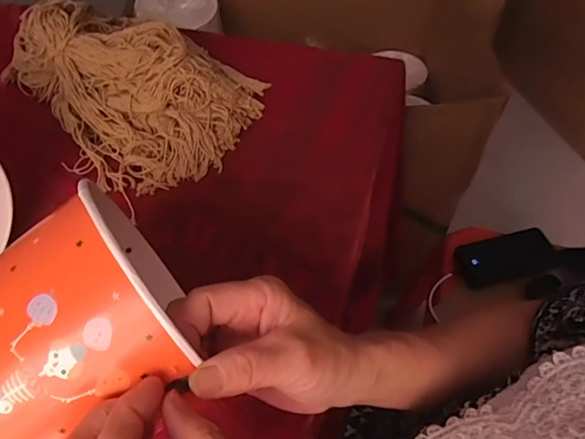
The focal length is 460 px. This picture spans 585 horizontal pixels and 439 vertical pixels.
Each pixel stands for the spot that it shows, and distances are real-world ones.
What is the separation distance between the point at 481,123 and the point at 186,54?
0.48 m

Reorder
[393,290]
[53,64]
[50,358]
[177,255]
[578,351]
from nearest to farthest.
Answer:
[50,358]
[578,351]
[177,255]
[53,64]
[393,290]

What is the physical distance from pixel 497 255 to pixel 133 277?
682 mm

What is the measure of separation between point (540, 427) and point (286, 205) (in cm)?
27.1

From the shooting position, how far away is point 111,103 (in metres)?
0.49

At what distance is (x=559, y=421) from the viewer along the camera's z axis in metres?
0.22

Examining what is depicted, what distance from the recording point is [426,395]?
320 mm

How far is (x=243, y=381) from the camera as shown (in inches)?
9.14

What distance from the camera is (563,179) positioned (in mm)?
1532

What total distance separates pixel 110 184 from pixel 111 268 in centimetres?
26.2

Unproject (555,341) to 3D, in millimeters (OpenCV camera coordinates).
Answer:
(166, 77, 296)

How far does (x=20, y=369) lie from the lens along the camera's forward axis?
0.703 feet

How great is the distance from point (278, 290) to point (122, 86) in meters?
0.34

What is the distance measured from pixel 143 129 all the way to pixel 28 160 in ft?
0.43

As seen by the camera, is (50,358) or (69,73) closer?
(50,358)

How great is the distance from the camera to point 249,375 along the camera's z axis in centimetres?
23.3

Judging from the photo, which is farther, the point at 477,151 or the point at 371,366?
the point at 477,151

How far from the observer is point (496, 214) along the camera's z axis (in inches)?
61.88

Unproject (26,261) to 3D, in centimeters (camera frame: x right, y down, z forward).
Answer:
(-14.1, 2.2, 23.5)

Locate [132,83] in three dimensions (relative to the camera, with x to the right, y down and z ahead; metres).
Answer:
(-0.177, -0.151, 0.496)

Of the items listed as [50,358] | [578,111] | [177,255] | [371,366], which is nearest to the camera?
[50,358]

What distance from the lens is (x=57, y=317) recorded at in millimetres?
219

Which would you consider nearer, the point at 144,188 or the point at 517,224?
the point at 144,188
